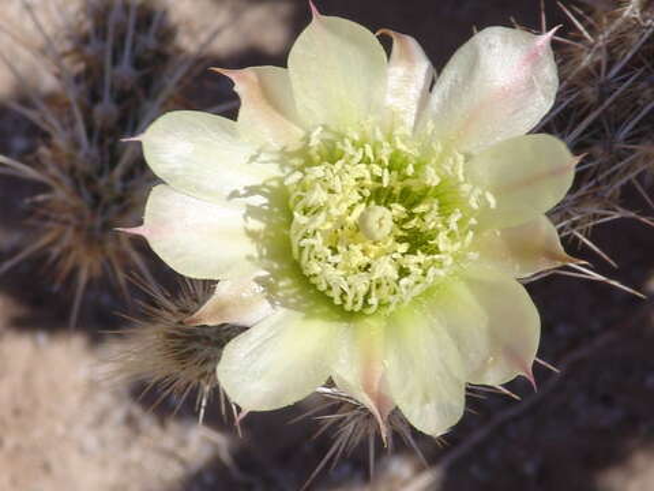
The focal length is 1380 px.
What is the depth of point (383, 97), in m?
0.234
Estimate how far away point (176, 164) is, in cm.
22.8
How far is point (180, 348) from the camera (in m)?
0.248
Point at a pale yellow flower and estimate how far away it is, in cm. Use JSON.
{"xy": [371, 217], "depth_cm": 23.3}
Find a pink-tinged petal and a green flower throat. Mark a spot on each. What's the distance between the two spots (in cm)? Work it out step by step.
Pink-tinged petal: at (202, 156), depth ≈ 22.9 cm
Green flower throat: at (379, 216), depth ≈ 23.3 cm
Gap across the image ≈ 3.1 cm
Depth gap = 23.3 - 22.9 = 0.4 cm
Distance = √(gap across the image² + depth gap²) = √(3.1² + 0.4²) = 3.1 cm
